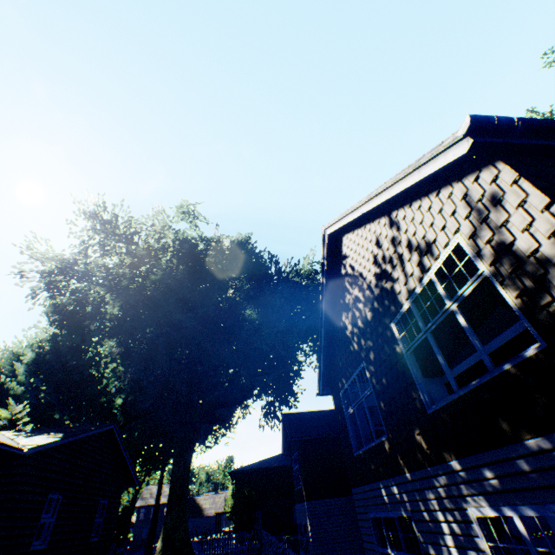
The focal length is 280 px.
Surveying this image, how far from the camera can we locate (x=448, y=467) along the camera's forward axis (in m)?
4.98

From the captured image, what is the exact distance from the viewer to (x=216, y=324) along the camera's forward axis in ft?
80.7

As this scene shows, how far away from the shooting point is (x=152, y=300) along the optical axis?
25344mm

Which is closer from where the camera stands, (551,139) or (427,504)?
(551,139)

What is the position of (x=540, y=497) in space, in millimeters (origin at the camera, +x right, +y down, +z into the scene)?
(3258, 2722, 3436)

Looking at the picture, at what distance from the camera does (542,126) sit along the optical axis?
3.79 meters

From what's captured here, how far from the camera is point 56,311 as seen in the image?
75.5ft

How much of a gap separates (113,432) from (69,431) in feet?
9.61

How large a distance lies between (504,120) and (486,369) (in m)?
11.0

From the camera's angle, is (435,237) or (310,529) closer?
(435,237)

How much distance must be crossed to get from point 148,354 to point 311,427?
13.2 m

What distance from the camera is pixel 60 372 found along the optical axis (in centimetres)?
1930

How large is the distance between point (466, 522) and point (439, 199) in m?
5.54

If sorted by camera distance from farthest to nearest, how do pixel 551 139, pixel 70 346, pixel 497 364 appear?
pixel 70 346, pixel 497 364, pixel 551 139

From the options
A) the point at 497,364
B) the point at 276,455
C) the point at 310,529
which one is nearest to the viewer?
the point at 497,364

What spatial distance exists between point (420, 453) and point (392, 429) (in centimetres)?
109

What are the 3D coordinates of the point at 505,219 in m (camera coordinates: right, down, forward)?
(3.14, -0.80, 3.83)

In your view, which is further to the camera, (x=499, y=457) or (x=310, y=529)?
(x=310, y=529)

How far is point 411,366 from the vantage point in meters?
6.07

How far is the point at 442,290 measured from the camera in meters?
5.04

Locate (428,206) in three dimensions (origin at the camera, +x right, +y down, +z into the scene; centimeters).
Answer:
(293, -137, 538)

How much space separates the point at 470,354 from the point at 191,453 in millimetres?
23539

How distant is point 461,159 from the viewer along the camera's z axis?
455 cm
